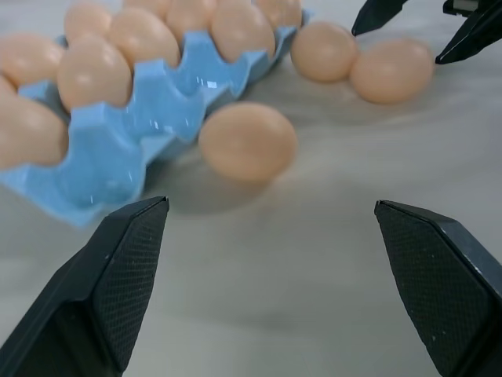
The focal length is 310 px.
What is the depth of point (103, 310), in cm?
5.9
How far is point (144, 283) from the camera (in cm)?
8.0
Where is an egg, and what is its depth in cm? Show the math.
Position in the image: (248, 141)
Endpoints: (201, 131), (295, 152)
Span in pixels = √((295 - 201)² + (152 - 131)²) = 96 px
Actual span ≈ 4.8 cm
Depth = focal length × actual span / span in pixels = 310 × 4.8 / 96 = 15.5 cm
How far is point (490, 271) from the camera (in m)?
0.061
